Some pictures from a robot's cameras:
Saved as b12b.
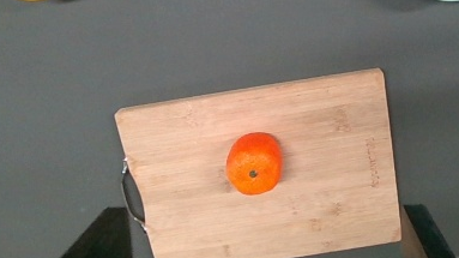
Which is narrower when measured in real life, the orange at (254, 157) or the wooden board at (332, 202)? the orange
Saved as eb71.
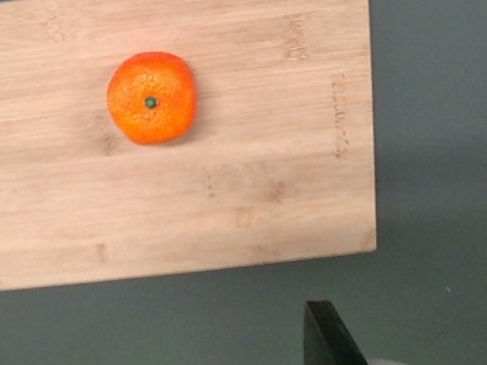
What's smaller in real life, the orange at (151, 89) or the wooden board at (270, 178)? the orange
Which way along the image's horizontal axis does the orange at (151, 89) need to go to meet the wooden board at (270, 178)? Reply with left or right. right
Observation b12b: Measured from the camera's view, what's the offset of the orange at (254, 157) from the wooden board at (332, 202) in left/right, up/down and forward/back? 0.094 m left, 0.074 m up and 0.076 m back
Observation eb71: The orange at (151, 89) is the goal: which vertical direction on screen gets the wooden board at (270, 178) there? up
